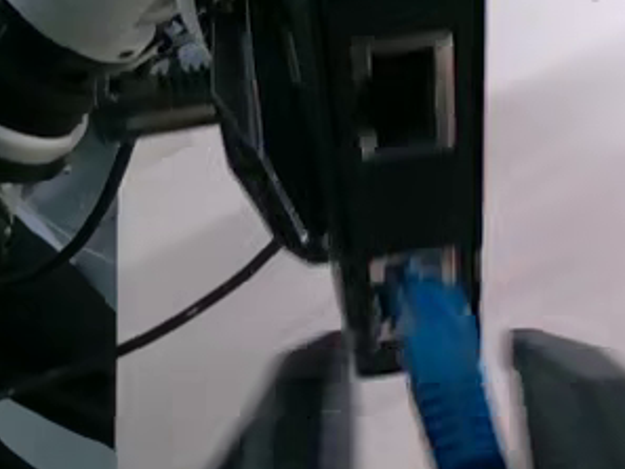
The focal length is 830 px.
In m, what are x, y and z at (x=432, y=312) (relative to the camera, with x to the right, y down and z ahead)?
(0.015, 0.010, 0.101)

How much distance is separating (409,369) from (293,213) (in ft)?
0.121

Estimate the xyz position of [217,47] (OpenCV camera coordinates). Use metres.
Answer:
(-0.016, -0.033, 0.151)

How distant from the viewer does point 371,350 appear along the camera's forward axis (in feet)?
0.397

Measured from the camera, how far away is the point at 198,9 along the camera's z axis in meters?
0.174

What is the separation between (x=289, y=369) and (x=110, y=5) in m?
0.175

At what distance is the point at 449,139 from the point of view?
0.343 ft

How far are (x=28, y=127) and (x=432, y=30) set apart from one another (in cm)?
19.9

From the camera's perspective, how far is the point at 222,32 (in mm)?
149

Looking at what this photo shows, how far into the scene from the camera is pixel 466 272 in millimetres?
114

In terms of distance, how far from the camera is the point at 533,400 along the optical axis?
8.2 cm

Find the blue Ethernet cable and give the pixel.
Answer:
[457,423]

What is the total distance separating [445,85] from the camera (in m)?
0.101

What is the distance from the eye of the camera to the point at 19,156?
27.3 cm
